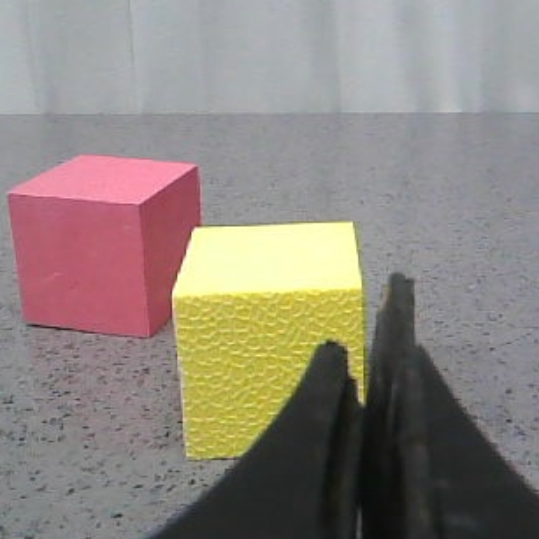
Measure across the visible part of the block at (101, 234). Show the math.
Real size ~ 7.9 cm
Edges: (93, 330), (108, 157)
Size in the image = sqrt((108 - 93)**2 + (330 - 157)**2) = 174 px
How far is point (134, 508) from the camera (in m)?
0.263
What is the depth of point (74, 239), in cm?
35.9
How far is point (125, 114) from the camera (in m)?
0.776
